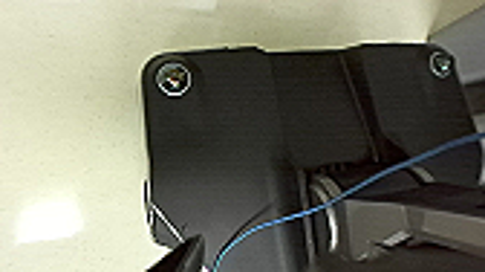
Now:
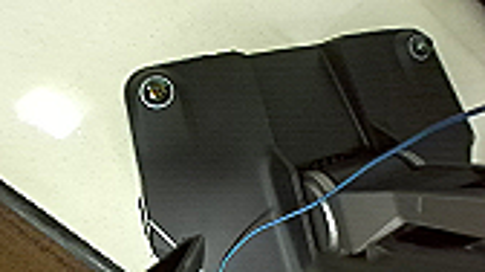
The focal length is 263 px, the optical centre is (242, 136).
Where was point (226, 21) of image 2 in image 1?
[248, 17]
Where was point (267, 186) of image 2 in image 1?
[271, 185]
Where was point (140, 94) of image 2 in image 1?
[157, 79]
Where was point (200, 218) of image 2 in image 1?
[203, 208]
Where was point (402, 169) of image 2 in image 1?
[410, 183]
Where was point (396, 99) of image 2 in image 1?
[412, 114]
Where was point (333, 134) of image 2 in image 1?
[343, 141]
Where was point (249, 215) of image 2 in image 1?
[250, 209]
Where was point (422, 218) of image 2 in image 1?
[427, 235]
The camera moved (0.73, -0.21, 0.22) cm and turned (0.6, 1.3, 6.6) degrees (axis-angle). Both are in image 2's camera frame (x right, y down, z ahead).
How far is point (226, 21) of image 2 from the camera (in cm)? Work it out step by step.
Match in image 1: (248, 17)
Lens distortion: small
With the camera's turn undone = (248, 17) rotated by (-0.6, -1.3, -6.6) degrees = (229, 21)
Parallax in x = 229 − 226 = 3 px, too small to triangulate
Estimated depth ≈ 78.4 cm
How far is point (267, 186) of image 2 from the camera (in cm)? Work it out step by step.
Match in image 1: (271, 185)
Lens distortion: small
With the camera's turn undone = (271, 185) rotated by (-0.6, -1.3, -6.6) degrees = (271, 184)
Parallax in x = 271 − 267 = 4 px, too small to triangulate
Estimated depth ≈ 41.7 cm
